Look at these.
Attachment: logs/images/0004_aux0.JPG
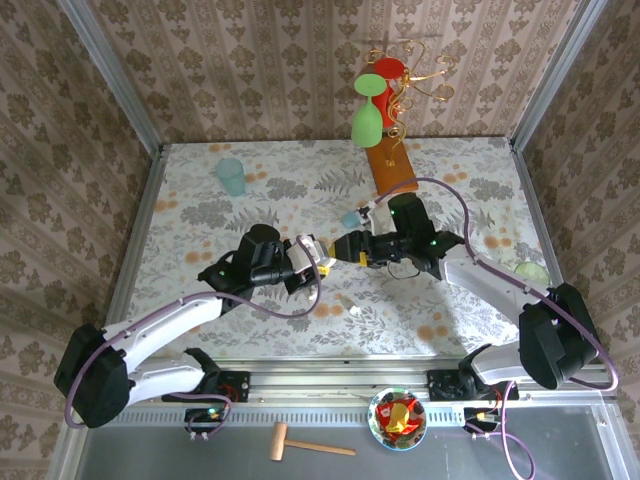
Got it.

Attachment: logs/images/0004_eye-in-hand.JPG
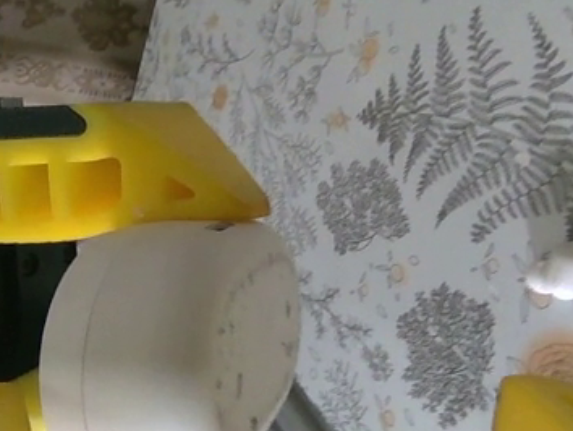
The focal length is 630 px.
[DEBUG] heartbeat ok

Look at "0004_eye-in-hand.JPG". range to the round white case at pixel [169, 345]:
0.095 meters.
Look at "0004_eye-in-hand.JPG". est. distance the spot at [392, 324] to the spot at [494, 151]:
0.102 meters.
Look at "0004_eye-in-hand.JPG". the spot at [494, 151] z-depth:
0.278 meters.
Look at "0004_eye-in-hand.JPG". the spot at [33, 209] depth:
0.119 meters.
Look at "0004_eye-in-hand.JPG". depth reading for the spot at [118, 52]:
0.689 meters.
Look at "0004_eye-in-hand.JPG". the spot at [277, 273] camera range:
0.111 meters.
